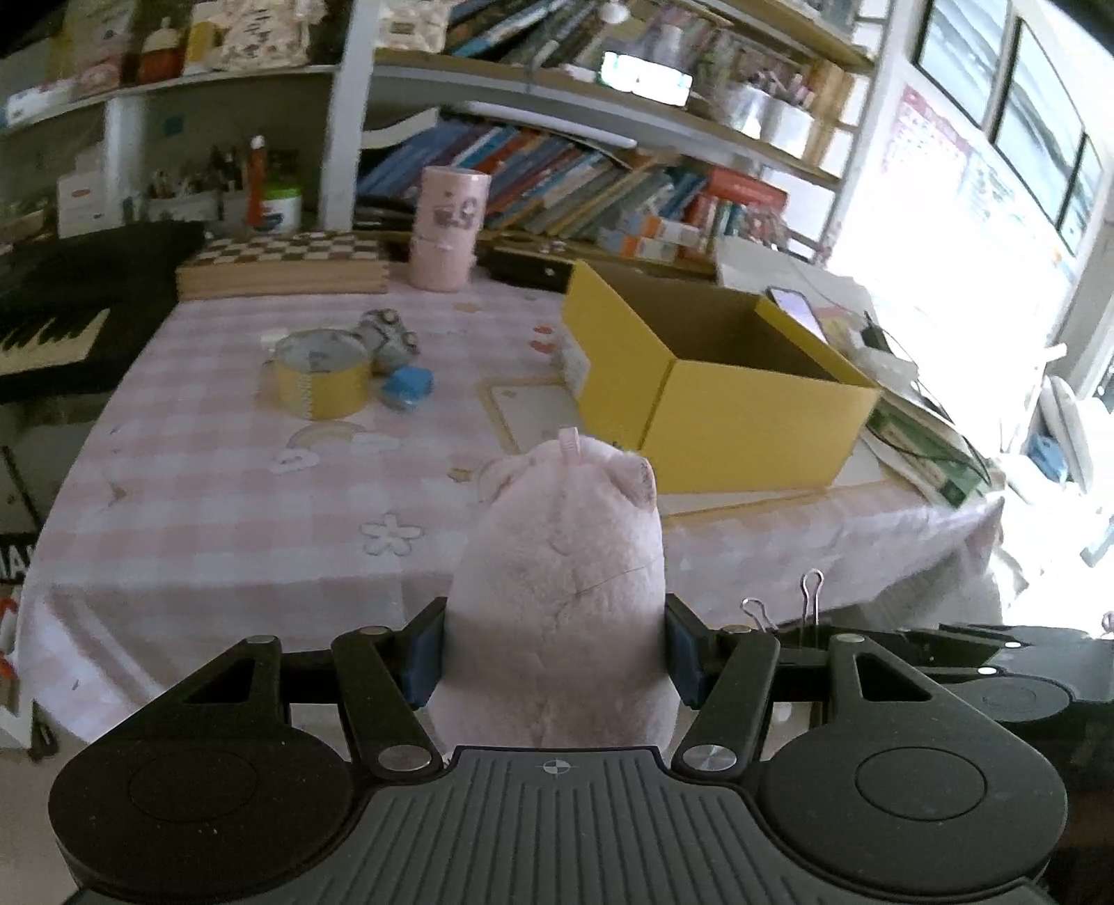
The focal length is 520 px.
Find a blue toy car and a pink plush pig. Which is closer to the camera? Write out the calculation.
Blue toy car: pixel (408, 387), depth ~ 41.0 cm
Pink plush pig: pixel (558, 592), depth ~ 11.7 cm
Compare the depths: 11.7 < 41.0
Answer: pink plush pig
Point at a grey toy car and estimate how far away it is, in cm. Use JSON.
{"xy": [387, 338], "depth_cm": 43.3}
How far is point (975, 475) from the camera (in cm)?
56.8
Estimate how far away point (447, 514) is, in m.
0.34
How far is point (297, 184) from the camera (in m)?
0.69
